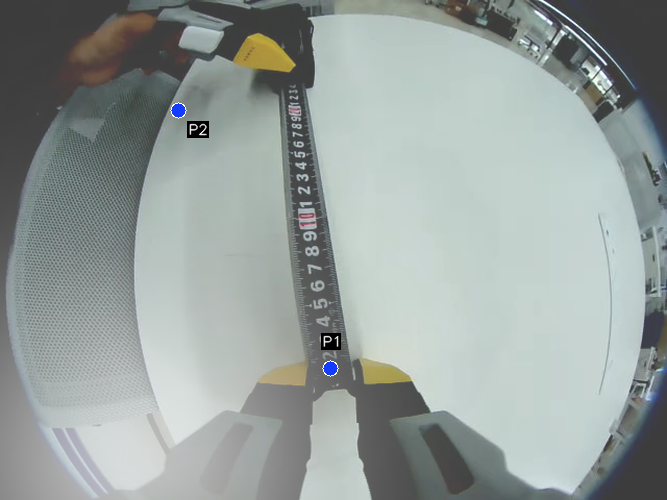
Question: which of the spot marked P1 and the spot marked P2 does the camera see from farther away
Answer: spot marked P2

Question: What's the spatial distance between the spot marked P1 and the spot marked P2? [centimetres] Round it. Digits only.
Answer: 31

